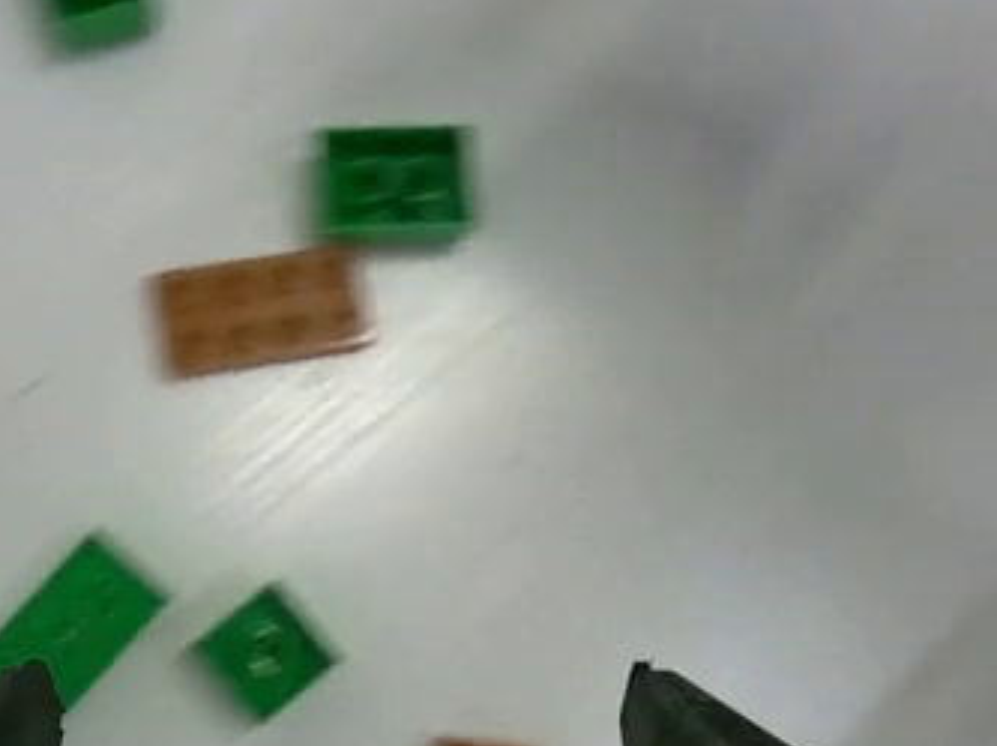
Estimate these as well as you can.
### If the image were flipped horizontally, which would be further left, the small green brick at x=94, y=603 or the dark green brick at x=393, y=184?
the dark green brick

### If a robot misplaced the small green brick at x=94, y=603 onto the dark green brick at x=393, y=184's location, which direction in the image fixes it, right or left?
left

